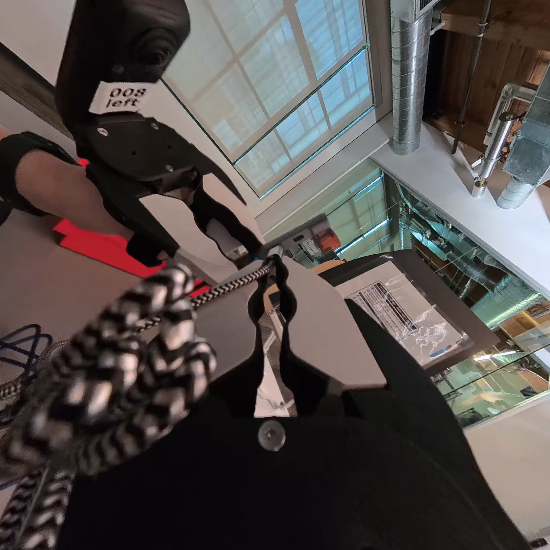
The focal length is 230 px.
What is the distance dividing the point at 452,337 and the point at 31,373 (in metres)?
0.616

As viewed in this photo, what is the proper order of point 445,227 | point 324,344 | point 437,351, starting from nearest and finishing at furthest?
point 324,344 < point 437,351 < point 445,227

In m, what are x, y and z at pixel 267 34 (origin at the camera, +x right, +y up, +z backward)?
(-0.071, 2.330, -2.233)

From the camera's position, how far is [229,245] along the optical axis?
207mm

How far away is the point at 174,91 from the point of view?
89.52 inches

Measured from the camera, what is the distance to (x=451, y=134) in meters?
2.942

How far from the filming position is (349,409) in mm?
60

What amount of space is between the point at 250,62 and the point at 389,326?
9.778 ft

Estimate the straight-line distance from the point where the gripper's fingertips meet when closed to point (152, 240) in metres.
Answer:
0.087

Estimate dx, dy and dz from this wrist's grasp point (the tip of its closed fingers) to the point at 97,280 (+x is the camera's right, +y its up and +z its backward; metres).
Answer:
(-0.276, -0.015, -0.214)

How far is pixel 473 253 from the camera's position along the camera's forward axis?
10.316 feet

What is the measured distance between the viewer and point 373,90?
299.3 cm

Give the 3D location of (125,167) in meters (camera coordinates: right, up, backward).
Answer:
(-0.095, 0.069, -0.147)

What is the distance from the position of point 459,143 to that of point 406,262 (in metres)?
3.412

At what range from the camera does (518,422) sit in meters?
2.729

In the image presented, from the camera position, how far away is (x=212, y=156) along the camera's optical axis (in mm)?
2804

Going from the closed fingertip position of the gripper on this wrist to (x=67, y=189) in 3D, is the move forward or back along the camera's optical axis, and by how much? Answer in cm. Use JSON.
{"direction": "forward", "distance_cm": 4.0}

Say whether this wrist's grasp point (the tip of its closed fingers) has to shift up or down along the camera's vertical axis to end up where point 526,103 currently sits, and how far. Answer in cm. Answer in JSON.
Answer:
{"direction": "up", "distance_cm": 140.8}

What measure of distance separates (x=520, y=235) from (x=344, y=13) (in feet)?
9.289

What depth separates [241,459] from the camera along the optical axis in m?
0.047

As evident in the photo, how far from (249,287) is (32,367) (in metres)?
0.285

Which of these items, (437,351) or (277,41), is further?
(277,41)

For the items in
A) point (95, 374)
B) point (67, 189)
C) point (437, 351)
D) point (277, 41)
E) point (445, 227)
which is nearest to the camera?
point (95, 374)

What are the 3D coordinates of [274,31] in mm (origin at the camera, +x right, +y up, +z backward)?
(-7, 2365, -2237)

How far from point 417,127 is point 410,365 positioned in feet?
12.087

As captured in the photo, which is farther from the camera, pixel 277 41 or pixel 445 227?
pixel 445 227

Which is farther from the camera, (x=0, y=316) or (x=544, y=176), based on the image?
(x=544, y=176)
